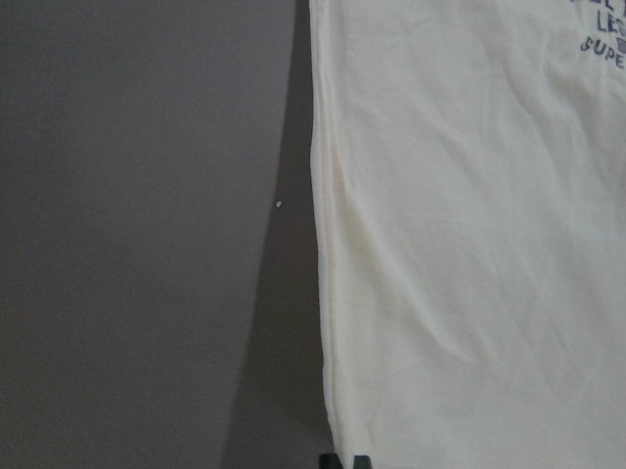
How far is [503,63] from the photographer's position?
258mm

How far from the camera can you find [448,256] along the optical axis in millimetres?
232

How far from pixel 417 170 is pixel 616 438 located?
182 mm

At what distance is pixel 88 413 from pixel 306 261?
0.11 m

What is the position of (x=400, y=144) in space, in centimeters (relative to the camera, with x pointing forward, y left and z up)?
(23.0, -4.4, 4.7)

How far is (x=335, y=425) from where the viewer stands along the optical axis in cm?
18.5

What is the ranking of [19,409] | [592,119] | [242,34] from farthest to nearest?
[592,119] > [242,34] > [19,409]

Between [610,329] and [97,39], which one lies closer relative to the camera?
[97,39]

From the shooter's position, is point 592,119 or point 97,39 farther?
point 592,119

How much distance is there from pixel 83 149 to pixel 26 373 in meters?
0.10

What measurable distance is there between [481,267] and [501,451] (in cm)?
9.3

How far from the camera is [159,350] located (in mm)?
199

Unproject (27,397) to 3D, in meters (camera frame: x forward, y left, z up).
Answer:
(0.189, 0.119, -0.067)

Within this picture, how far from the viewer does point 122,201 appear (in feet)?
0.66

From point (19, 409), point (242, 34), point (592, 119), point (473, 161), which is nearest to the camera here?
point (19, 409)

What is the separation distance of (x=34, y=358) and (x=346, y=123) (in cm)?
17.3

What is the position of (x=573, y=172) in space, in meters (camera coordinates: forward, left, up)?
(0.263, -0.151, 0.038)

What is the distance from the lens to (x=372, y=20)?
9.03 inches

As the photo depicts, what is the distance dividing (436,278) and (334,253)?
56 mm

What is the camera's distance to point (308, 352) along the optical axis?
0.21 meters

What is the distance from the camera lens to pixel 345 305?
8.40 inches

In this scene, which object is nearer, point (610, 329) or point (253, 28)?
point (253, 28)

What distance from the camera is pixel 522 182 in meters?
0.25
